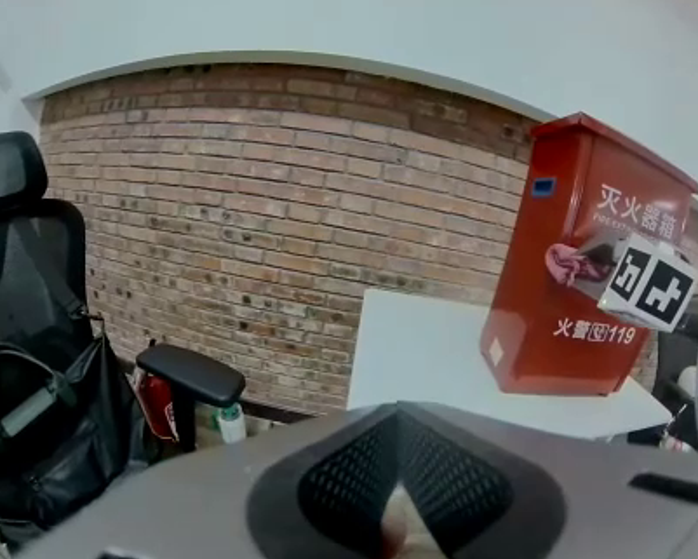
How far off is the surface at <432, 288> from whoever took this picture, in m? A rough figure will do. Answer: Depth: 0.91 m.
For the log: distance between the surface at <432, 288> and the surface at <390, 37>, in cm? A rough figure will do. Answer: 81 cm
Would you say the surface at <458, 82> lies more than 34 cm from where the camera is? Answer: yes
